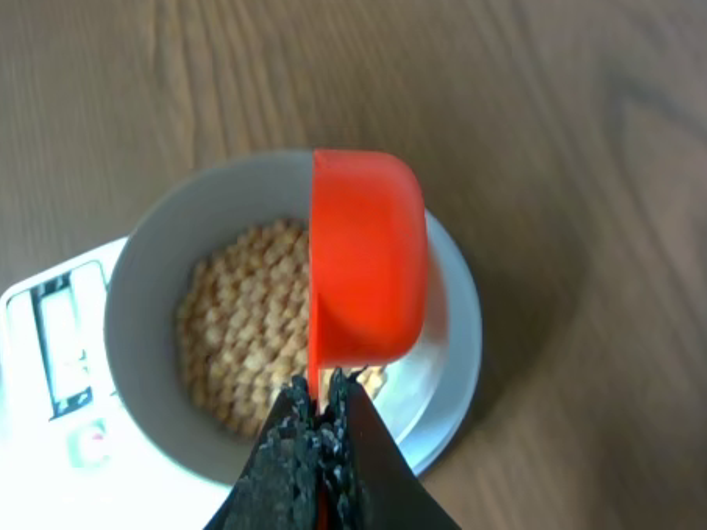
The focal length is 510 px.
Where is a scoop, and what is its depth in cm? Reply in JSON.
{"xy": [365, 212], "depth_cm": 11.9}
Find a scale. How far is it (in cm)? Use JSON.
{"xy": [91, 476], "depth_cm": 22.2}
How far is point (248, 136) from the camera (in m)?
0.29
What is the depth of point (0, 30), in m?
0.34
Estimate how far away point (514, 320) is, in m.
0.25
